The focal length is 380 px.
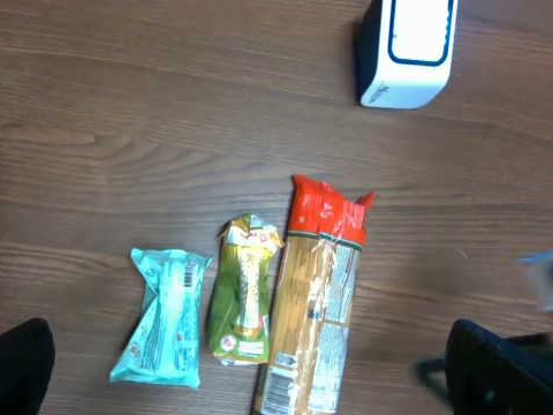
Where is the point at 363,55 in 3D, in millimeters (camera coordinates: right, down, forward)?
(104, -183, 461)

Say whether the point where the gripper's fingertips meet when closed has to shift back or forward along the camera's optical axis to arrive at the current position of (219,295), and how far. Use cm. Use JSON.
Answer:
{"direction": "forward", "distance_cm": 26.3}

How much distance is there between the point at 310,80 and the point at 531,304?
0.38m

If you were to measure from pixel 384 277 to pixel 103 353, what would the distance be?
1.016ft

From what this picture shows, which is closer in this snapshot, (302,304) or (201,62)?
(302,304)

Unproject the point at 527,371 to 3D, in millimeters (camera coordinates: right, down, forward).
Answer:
(45, 30, 71)

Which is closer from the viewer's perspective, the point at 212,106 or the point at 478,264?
the point at 212,106

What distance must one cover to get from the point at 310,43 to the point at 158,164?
9.59 inches

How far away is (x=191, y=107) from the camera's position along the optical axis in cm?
41.7

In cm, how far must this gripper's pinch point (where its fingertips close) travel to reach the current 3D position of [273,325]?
28.7

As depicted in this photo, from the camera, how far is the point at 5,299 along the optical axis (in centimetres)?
33.5

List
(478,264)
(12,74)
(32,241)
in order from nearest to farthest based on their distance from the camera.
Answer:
(32,241) < (12,74) < (478,264)

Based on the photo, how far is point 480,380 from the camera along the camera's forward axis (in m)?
0.08

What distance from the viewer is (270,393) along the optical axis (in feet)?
1.16

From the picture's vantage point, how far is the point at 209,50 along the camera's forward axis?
43.6 centimetres

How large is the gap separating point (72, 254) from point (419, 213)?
0.39 metres

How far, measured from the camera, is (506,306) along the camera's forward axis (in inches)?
18.49

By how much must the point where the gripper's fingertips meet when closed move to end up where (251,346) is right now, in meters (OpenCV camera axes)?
(-0.014, 0.093, 0.247)

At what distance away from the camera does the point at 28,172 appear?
0.36 meters

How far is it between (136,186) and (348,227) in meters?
0.23

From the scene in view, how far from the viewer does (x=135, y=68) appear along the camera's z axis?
409 mm

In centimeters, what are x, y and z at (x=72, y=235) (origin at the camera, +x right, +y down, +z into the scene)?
(-20.7, 2.9, 36.0)

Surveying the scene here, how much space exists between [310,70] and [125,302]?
34.1 centimetres

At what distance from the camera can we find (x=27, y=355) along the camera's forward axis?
0.08m

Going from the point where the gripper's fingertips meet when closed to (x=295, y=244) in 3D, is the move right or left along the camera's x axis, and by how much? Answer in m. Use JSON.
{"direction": "right", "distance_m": 0.028}

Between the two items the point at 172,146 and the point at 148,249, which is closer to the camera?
the point at 148,249

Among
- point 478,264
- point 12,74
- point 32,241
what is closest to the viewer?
point 32,241
